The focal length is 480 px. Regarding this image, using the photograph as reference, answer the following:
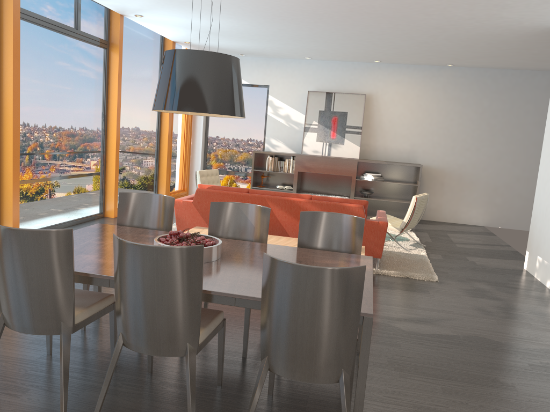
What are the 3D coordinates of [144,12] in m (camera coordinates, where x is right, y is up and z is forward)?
(-1.90, 2.78, 6.96)

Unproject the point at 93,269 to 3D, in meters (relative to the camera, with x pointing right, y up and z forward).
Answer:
(-0.99, -0.37, 2.59)

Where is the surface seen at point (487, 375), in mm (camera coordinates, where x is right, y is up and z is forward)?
(1453, -1188, 3258)

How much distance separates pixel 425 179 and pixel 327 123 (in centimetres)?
234

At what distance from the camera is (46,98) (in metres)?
6.09

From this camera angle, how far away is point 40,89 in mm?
5952

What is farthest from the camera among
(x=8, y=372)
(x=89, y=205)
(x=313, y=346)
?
(x=89, y=205)

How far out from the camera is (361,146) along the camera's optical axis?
1007 centimetres

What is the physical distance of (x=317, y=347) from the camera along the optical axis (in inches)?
84.8

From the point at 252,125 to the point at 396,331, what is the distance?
735cm

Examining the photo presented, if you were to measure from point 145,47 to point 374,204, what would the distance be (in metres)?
5.45

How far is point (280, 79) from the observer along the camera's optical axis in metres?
10.2

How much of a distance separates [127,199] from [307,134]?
21.5ft

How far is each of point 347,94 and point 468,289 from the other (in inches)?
222

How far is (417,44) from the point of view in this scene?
7.74 metres

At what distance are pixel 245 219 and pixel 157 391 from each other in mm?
1445

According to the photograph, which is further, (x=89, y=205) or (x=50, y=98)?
(x=89, y=205)

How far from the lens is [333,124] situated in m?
9.88

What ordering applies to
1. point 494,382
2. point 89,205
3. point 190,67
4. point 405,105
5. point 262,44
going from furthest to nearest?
point 405,105, point 262,44, point 89,205, point 494,382, point 190,67

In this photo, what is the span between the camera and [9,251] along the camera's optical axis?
2.36 m

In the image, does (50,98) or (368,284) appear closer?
(368,284)

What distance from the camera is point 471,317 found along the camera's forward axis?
435 cm
